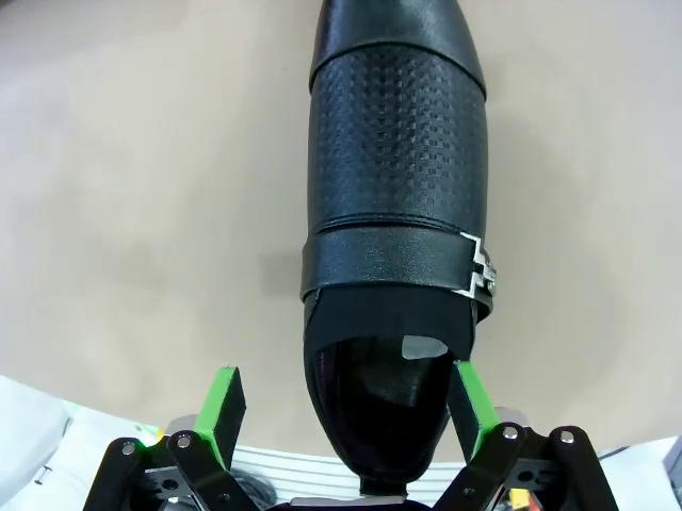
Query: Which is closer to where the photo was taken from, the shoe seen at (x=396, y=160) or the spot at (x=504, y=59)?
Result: shoe seen at (x=396, y=160)
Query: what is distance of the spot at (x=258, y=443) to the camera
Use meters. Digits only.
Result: 0.304
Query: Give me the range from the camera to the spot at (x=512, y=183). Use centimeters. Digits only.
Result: 20.1
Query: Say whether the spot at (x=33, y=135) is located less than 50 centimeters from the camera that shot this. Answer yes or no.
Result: yes
